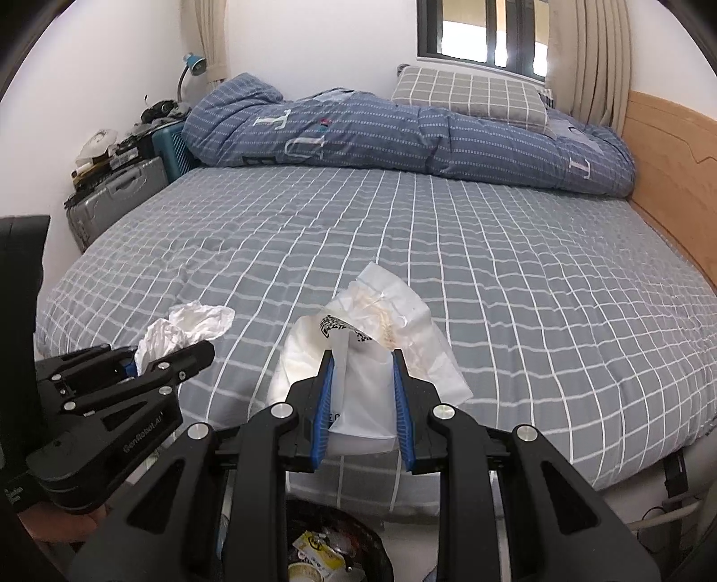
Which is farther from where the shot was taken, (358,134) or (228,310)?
(358,134)

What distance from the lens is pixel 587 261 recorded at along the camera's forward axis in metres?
0.430

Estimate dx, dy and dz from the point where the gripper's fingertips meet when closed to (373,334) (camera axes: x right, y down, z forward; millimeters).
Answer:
(3, -15, 7)

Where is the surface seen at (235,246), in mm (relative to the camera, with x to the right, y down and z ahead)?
(-233, -81, 456)

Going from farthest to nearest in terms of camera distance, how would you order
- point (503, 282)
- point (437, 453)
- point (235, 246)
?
point (235, 246)
point (503, 282)
point (437, 453)

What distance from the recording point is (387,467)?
0.200 meters

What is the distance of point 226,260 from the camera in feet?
1.390

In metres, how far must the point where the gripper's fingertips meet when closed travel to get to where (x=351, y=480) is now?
0.146

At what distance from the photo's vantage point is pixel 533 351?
0.943ft

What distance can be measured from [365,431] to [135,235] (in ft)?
2.508

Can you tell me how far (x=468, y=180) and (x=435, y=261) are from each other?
1.738ft

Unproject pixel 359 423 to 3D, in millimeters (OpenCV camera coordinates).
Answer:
(-2, 57, 110)

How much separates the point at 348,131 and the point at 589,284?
0.762 meters

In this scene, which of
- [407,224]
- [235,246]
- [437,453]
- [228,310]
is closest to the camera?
[437,453]

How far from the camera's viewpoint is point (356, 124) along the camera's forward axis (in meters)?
0.741

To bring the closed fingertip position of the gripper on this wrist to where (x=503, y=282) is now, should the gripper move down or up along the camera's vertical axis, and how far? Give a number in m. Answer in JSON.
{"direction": "up", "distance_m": 0.051}

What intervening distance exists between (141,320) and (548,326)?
0.591 meters

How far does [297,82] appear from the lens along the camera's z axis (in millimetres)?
1004

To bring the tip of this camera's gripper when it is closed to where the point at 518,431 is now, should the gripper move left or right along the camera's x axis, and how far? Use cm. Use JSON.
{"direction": "right", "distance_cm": 4.5}

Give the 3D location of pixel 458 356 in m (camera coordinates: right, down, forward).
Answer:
(0.101, 0.070, 0.281)

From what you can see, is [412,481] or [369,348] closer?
[369,348]

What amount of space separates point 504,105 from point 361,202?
2.241 feet

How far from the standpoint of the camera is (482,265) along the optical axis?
1.373 feet

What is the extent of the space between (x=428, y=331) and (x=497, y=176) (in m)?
0.822

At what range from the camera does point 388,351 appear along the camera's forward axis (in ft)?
0.406

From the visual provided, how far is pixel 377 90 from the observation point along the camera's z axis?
1.028m

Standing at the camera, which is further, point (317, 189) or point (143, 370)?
point (317, 189)
